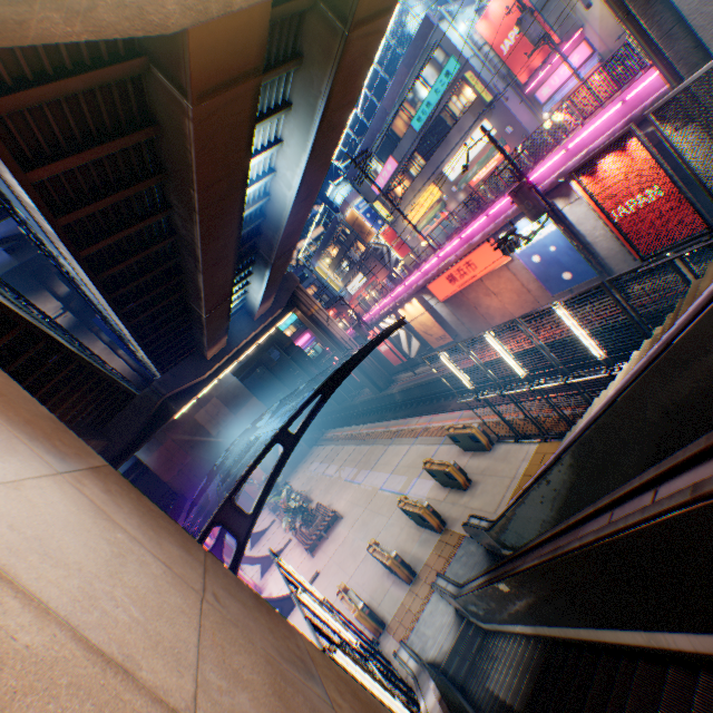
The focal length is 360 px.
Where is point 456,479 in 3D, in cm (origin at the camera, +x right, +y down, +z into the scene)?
(399, 492, 1426)

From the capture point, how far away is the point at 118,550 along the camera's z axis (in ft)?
7.89

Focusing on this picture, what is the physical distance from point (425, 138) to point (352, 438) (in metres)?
26.6

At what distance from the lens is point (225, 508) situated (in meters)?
11.0

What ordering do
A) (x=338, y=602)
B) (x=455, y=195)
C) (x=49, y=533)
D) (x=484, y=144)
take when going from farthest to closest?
(x=455, y=195), (x=484, y=144), (x=338, y=602), (x=49, y=533)

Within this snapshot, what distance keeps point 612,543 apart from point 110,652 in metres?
2.86

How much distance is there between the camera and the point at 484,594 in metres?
6.29

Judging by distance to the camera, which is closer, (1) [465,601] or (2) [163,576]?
(2) [163,576]

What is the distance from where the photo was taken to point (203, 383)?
103 feet

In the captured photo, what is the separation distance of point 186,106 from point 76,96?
2208 millimetres

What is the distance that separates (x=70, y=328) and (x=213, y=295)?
107 ft

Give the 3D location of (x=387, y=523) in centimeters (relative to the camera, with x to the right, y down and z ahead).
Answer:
(145, 788, 1688)

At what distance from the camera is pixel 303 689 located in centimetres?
289

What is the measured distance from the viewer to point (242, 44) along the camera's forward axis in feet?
24.5

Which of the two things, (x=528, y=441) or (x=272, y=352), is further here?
(x=272, y=352)

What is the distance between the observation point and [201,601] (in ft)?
9.11

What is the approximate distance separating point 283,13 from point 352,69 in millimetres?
2927

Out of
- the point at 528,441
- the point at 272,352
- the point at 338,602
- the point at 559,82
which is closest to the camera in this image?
the point at 528,441

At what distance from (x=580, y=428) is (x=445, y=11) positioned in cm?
3109

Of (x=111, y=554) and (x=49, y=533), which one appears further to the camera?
(x=111, y=554)

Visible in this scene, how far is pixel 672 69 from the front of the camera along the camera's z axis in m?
10.5

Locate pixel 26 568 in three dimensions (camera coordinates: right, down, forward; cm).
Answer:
(-145, 93, 157)

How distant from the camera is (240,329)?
32.1 meters
